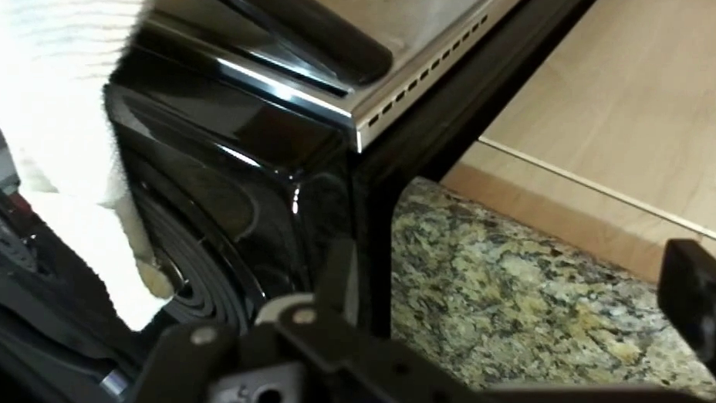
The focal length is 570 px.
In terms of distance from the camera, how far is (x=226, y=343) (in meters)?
0.108

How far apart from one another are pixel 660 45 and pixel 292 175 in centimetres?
33.2

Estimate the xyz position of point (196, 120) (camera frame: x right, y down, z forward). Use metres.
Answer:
(-0.079, -0.040, 0.286)

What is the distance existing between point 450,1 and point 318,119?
0.104m

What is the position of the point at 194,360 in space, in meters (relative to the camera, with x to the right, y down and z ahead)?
(-0.028, 0.028, 0.102)

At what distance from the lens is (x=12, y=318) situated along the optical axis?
0.837 m

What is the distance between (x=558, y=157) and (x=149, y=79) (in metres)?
0.245

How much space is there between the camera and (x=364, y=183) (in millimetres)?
285

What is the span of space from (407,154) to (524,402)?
0.711 ft

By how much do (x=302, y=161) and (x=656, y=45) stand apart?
1.065 feet

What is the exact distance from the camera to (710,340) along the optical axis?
129mm

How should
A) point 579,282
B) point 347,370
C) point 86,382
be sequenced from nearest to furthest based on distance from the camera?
point 347,370
point 579,282
point 86,382

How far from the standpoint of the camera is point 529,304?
0.314 m

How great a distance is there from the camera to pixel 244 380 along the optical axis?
111mm

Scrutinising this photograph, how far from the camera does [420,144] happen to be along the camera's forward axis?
12.00 inches

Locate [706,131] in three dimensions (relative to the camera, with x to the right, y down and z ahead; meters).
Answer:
(0.231, -0.047, 0.359)

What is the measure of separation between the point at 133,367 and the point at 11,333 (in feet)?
0.918

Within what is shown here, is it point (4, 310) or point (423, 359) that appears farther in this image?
point (4, 310)

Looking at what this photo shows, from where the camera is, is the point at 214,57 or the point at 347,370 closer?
the point at 347,370

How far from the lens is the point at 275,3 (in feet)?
0.827

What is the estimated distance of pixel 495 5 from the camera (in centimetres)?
32.0

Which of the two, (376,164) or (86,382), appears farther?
(86,382)

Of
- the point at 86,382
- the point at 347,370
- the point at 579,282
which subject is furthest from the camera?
the point at 86,382
